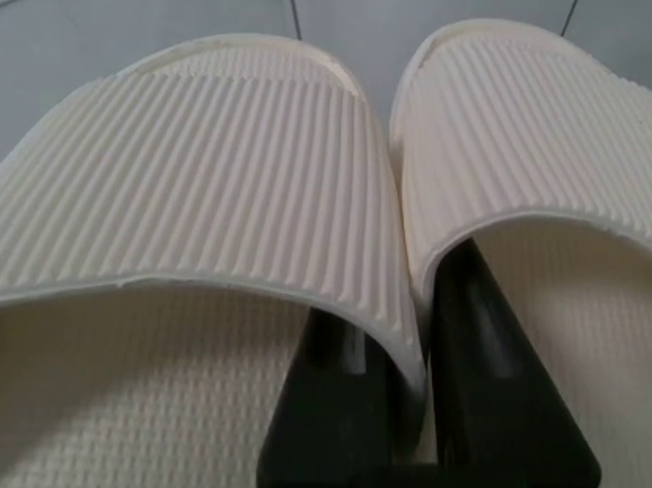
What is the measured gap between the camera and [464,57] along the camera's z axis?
145mm

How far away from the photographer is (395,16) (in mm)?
430

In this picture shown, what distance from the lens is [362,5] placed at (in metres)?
0.45

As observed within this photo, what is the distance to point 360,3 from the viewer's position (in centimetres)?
45.4

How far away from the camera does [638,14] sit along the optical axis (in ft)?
0.88

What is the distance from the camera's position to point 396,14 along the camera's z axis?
427 mm

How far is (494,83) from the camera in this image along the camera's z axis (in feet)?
0.43
